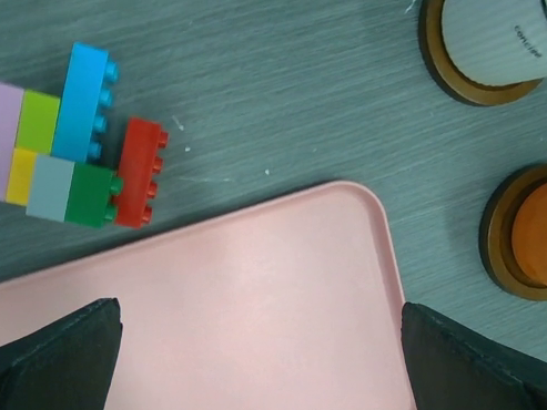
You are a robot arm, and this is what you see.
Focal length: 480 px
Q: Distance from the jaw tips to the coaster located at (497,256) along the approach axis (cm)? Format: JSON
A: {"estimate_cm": 15.0}
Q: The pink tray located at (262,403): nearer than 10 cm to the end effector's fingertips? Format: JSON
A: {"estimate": false}
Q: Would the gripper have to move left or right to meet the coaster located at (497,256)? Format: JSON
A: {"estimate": "right"}
